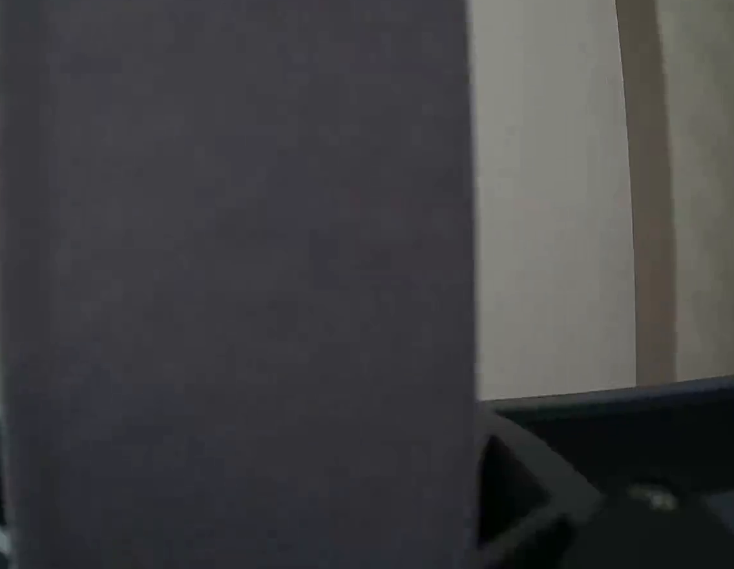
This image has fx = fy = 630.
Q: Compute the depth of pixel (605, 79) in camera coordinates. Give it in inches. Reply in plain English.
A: Pixel (605, 79) lies at roughly 48.5in from the camera.
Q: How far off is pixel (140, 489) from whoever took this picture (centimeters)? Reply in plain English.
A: Pixel (140, 489) lies at roughly 6.1cm from the camera.
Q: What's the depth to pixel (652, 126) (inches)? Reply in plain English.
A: The camera sees pixel (652, 126) at a depth of 56.3in.
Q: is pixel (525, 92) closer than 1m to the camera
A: No
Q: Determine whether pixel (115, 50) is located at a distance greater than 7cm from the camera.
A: No
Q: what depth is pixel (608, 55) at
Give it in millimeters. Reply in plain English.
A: Pixel (608, 55) sits 1221mm from the camera.
